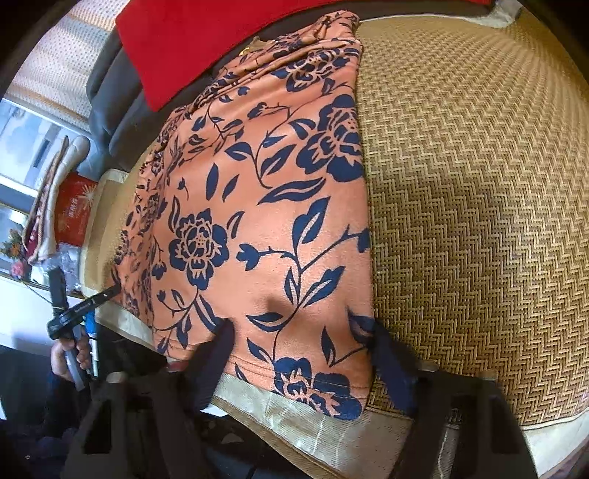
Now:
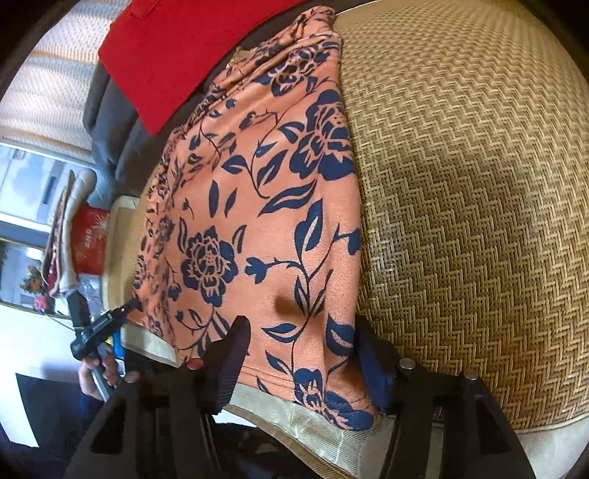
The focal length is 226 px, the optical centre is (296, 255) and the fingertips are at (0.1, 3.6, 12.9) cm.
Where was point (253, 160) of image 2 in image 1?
[259, 150]
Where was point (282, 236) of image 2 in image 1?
[280, 226]
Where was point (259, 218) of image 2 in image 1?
[258, 206]
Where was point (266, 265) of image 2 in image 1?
[259, 253]
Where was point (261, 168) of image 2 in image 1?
[266, 158]
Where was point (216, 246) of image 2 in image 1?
[209, 229]
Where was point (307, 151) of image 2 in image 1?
[315, 149]
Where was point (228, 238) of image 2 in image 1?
[223, 222]
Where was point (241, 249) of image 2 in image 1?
[235, 235]
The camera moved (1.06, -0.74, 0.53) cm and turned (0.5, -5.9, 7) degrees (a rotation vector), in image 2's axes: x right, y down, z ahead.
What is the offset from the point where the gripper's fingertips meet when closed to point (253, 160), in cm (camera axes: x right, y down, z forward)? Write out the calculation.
Same point in image 1: (259, 150)
Lens distortion: too large to triangulate
Depth ≈ 16.7 cm
Right of the camera ≈ -3.4 cm
Down from the camera ≈ -7.6 cm
From the fingertips = (right, down, depth) − fingertips = (-3.4, -7.6, 16.7) − (0.1, 3.6, 12.9) = (-3.5, -11.2, 3.8) cm
Between the fingers? no
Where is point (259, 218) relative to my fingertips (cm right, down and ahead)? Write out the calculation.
Same point in image 1: (258, 206)
Lens distortion: small
Corrected for the turn = (258, 206) rotated by (-0.5, 5.9, -7) degrees = (276, 212)
Shift in x = 276 − 259 = 17 px
Pixels from centre = 276 − 296 = -20 px
Depth = (focal length × move right − pixels from centre × move ahead) ÷ shift = (226 × 1.06 − (-20) × 0.53) ÷ 17 = (239.56 − (-10.6)) ÷ 17 = 250.16 ÷ 17 = 14.7 cm
Right of the camera = (x − centre x) × depth ÷ focal length = (259 − 296) × 14.7 ÷ 226 = -2.4 cm
Down from the camera = (y − centre y) × depth ÷ focal length = (218 − 255) × 14.7 ÷ 226 = -2.4 cm
From the fingertips = (right, down, depth) − fingertips = (-2.4, -2.4, 14.7) − (0.1, 3.6, 12.9) = (-2.5, -6.0, 1.8) cm
Between the fingers? no
